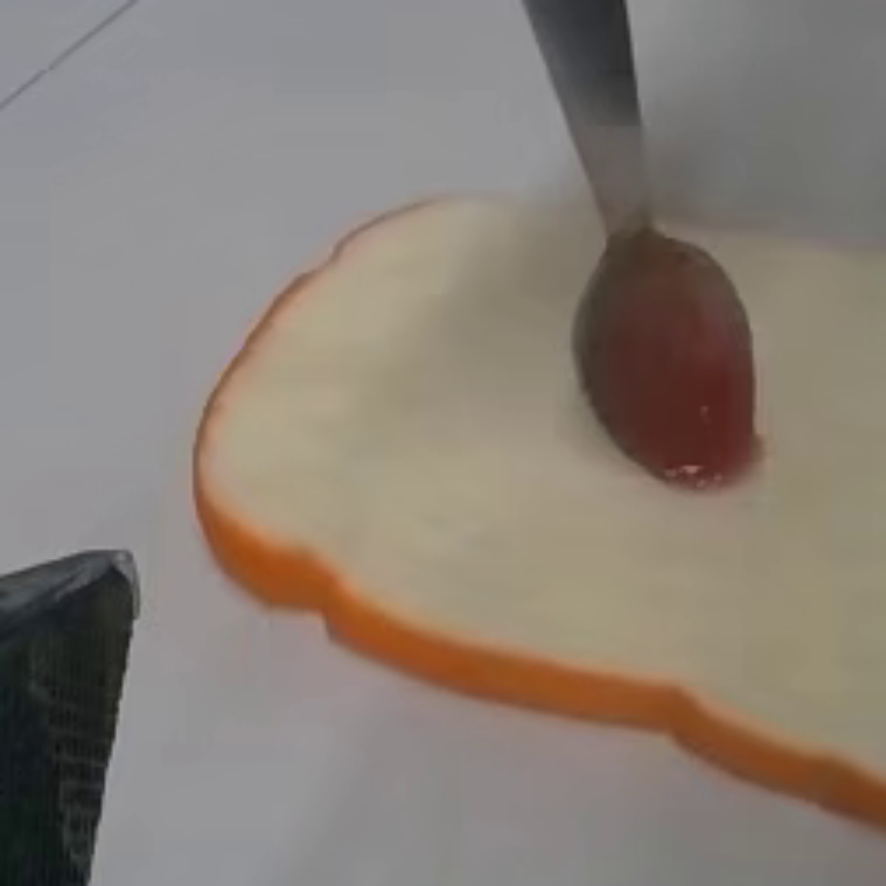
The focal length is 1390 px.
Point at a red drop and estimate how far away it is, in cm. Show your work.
Pixel: (663, 341)
Endpoints: (665, 236), (665, 478)
Apparent span = 478 − 236 = 242 px
True span ≈ 4.1 cm
Depth = focal length × true span ÷ apparent span = 1390 × 4.1 ÷ 242 = 23.5 cm
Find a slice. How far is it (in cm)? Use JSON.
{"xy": [407, 478], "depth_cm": 24.4}
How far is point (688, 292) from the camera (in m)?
0.23
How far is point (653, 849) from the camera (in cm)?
20.1
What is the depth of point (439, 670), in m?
0.22
